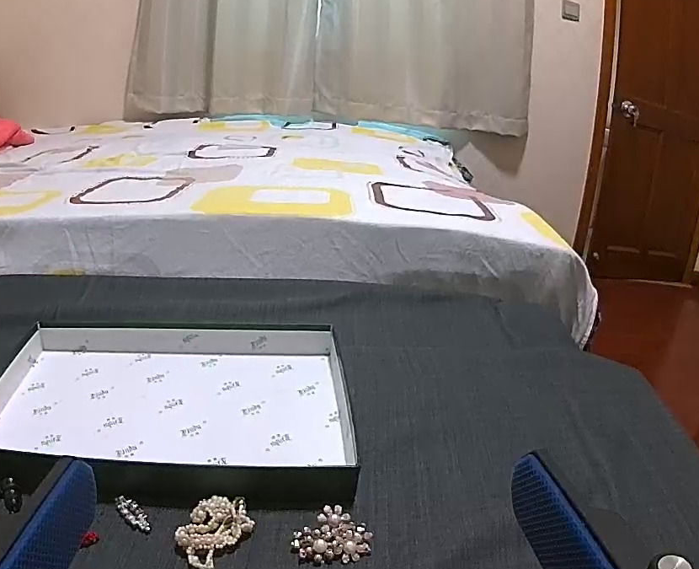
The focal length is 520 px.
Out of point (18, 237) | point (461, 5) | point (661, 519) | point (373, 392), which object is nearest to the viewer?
point (661, 519)

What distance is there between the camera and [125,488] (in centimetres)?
33.4

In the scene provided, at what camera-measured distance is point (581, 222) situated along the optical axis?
228.8cm

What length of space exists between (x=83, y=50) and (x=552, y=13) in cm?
207.3

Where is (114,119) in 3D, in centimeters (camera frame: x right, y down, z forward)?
(-103.3, -75.8, 206.5)

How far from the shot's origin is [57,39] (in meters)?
1.89

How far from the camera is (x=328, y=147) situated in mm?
1538

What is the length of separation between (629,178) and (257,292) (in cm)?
215.1

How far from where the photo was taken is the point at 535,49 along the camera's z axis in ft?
6.50

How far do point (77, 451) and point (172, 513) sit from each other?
0.359 feet

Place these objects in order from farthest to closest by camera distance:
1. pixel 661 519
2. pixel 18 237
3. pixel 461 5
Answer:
1. pixel 461 5
2. pixel 18 237
3. pixel 661 519

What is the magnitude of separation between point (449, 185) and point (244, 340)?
821mm

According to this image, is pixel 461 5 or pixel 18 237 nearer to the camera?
pixel 18 237

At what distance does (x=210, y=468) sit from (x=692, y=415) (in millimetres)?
1607

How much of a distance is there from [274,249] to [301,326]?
250 millimetres

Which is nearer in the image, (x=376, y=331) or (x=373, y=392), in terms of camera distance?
(x=373, y=392)

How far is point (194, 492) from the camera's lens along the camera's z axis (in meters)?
0.34

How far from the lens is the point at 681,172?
85.93 inches

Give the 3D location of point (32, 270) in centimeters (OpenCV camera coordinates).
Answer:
(-52.6, -3.1, 74.6)

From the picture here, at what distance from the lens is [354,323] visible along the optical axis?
25.64 inches

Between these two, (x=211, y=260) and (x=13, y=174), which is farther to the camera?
(x=13, y=174)

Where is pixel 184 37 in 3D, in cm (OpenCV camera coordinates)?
(-65.6, -103.3, 188.7)

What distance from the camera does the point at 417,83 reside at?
77.09 inches
